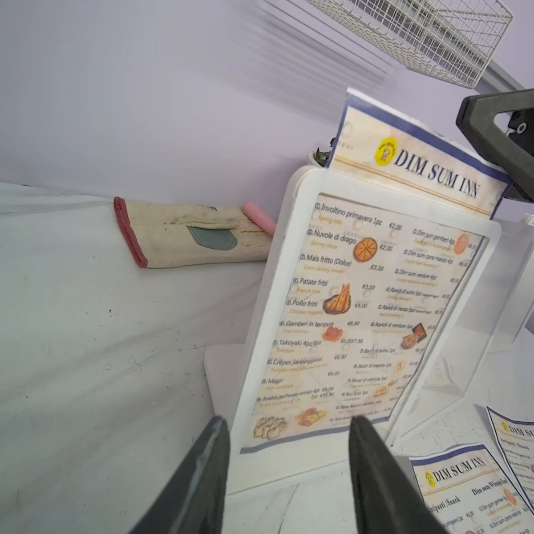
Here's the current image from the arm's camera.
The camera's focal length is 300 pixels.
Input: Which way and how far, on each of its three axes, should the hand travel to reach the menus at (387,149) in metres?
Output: 0.046 meters to the right; 0.068 meters up; 0.092 meters forward
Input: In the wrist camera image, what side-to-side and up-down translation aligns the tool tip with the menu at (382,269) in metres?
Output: 0.052 meters to the right; 0.004 meters up
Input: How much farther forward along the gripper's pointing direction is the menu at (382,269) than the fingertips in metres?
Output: 0.095 meters
